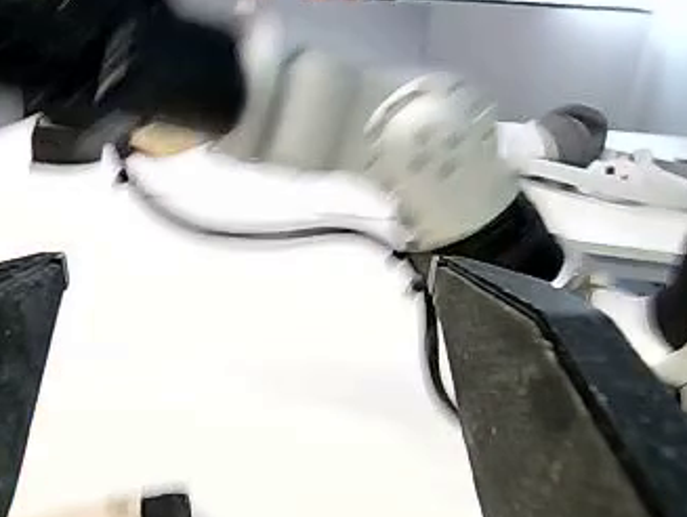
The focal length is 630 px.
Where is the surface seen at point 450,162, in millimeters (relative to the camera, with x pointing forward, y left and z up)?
(266, -43, 39)

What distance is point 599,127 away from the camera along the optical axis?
3.106 ft

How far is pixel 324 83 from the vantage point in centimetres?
23.7

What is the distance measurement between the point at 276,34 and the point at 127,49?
0.062 metres

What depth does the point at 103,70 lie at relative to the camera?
18.7cm

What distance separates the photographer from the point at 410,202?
0.909ft

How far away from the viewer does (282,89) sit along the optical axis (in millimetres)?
231

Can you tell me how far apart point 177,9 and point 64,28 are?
4.9 cm

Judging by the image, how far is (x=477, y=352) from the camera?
0.285 feet

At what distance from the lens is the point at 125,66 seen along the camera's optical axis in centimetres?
19.2

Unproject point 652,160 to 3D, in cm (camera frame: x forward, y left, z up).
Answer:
(94.5, -42.7, 13.9)

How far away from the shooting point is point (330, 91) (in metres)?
0.239

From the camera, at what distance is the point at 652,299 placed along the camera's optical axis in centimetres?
31.9

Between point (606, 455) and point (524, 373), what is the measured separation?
1.4 cm

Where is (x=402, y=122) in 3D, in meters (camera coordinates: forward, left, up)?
(0.254, -0.023, 0.054)

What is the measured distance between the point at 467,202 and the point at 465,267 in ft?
0.627

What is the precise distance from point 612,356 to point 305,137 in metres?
0.187
